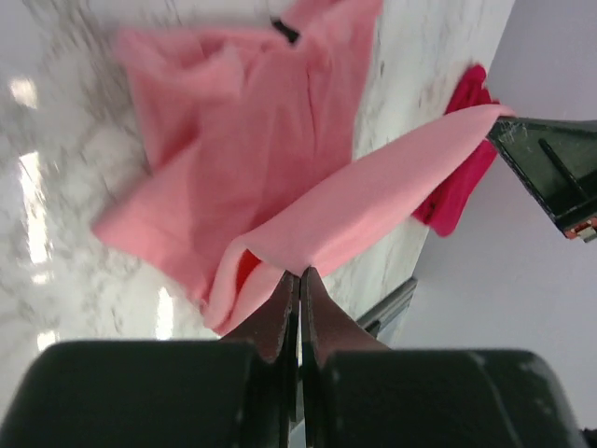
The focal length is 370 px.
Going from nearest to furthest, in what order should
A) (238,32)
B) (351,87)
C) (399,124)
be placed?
1. (238,32)
2. (351,87)
3. (399,124)

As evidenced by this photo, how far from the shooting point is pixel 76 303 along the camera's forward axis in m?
0.200

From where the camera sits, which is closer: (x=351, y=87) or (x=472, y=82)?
(x=351, y=87)

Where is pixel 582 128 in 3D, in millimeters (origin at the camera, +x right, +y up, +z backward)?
(180, 63, -233)

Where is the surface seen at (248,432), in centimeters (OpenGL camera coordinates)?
(-0.6, -2.2, -3.8)

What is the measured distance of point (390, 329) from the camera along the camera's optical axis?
0.856m

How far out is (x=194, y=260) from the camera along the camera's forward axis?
0.814 feet

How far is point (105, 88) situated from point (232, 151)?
8.3 cm

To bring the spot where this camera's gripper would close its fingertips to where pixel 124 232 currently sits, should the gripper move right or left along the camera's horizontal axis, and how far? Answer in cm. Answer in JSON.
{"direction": "left", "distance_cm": 9.9}

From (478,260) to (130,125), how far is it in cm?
77.7

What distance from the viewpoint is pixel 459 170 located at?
0.554 m

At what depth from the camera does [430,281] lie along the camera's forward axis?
2.859 feet

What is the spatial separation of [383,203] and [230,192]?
0.116 m

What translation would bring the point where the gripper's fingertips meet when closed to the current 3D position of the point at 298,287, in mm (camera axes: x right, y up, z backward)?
(0, -1, 35)

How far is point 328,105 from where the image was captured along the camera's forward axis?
28.8cm

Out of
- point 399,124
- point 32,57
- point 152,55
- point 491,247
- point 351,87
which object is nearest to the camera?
point 32,57

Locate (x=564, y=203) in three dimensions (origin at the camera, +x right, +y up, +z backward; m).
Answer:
(0.180, 0.015, -0.250)

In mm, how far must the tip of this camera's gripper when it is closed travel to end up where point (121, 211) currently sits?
113

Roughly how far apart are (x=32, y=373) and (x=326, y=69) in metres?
0.275

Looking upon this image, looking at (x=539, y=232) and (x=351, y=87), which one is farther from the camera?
(x=539, y=232)

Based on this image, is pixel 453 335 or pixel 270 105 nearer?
pixel 270 105

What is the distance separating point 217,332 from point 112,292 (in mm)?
94

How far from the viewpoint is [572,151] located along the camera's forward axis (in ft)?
0.782

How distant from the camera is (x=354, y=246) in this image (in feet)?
0.535

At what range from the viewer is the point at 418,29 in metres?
0.380

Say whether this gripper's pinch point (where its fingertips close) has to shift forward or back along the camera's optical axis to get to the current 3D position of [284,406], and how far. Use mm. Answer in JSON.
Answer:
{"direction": "back", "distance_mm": 93}

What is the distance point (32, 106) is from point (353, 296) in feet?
1.578
